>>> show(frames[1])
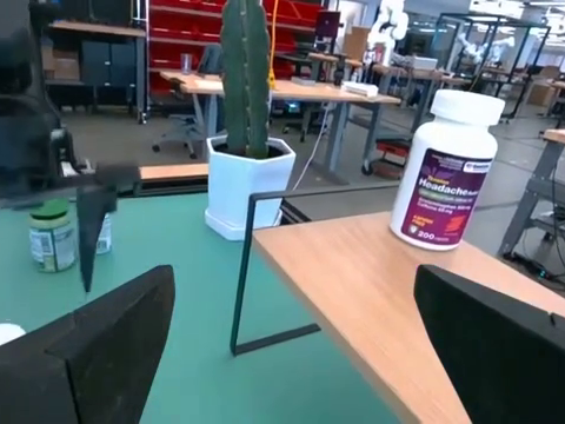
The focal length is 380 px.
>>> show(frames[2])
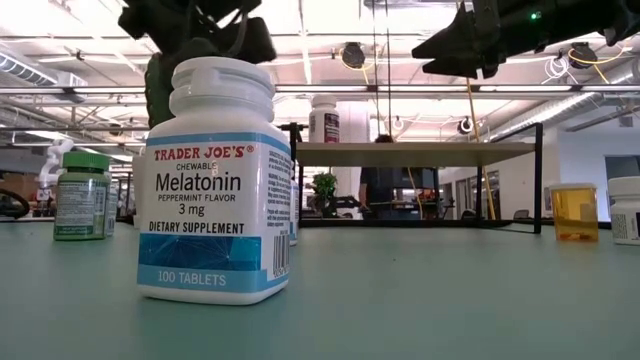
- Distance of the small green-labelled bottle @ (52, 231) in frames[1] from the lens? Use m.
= 0.43
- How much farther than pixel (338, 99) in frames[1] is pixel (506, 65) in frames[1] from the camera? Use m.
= 1.51
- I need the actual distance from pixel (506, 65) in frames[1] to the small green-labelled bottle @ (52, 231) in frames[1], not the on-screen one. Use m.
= 5.00
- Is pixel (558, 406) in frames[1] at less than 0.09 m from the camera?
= Yes
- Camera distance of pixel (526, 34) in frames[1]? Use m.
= 4.09
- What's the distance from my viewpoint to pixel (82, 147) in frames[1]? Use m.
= 2.94
